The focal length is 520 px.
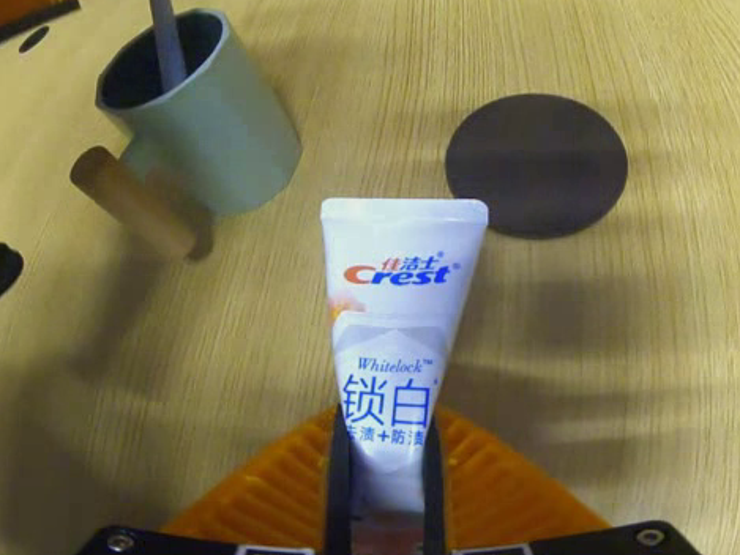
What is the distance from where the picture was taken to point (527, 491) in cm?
10.9

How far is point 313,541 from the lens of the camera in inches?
3.76

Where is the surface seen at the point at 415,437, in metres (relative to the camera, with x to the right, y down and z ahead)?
(0.012, 0.050, 0.132)

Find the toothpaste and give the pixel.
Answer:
(396, 330)

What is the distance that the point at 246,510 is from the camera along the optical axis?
0.10 meters

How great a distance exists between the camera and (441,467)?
0.12 metres

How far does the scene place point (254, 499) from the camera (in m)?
0.11

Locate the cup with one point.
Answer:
(201,108)

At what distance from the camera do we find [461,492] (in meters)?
0.11

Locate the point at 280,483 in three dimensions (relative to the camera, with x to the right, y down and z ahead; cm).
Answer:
(-2.2, 5.9, 11.5)

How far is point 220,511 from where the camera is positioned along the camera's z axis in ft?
0.33

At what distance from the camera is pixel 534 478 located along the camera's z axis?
114mm
